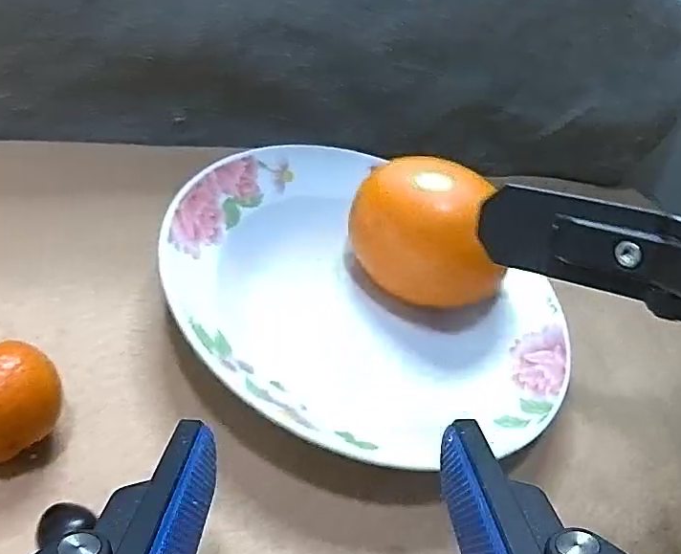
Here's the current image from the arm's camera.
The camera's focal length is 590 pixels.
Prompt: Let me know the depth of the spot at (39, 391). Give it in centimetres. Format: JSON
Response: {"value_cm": 15.4}

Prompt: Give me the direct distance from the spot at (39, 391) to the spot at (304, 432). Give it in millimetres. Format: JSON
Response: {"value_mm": 80}

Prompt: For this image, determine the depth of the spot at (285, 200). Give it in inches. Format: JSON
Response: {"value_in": 10.9}

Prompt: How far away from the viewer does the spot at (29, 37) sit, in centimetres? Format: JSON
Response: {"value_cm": 23.4}

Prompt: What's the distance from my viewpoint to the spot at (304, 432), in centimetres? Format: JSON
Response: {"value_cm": 17.2}

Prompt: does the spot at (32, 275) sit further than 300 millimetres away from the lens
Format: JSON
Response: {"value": false}

